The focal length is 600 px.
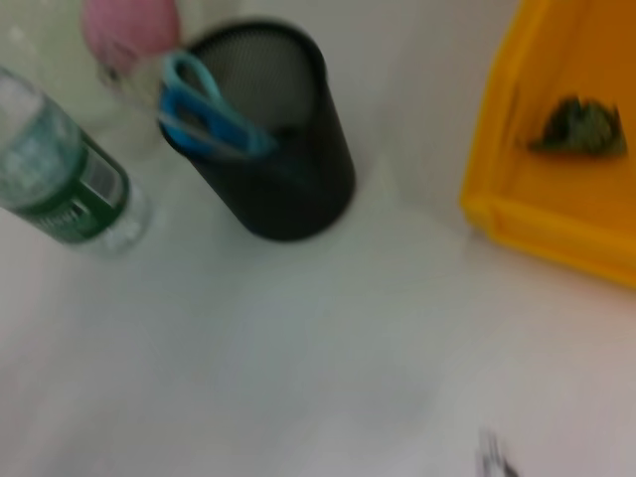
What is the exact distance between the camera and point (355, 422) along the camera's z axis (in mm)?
311

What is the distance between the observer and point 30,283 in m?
0.385

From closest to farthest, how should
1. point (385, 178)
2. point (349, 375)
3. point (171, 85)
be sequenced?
point (171, 85) → point (349, 375) → point (385, 178)

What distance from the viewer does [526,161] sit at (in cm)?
34.4

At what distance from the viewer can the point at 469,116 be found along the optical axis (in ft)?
1.203

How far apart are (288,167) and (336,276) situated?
86 mm

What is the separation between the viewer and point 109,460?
33.0cm

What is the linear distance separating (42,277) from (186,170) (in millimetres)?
113

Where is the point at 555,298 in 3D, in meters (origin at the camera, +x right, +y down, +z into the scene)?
(0.120, 0.031, 0.315)

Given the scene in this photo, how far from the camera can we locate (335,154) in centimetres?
31.3

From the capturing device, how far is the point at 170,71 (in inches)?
11.06

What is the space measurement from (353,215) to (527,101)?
114 millimetres

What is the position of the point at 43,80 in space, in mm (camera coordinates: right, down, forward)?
(-207, -117, 446)

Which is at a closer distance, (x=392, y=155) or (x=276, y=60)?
(x=276, y=60)

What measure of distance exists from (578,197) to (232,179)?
188 mm

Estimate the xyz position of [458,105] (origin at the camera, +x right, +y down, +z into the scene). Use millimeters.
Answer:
(82, -82, 371)

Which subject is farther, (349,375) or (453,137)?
(453,137)

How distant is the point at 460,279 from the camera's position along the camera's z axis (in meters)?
0.329

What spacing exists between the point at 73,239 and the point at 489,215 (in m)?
0.234

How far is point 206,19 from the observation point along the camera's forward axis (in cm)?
43.9

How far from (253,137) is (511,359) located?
0.567 ft

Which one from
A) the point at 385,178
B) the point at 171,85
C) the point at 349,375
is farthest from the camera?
the point at 385,178

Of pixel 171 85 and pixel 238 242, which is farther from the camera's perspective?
pixel 238 242
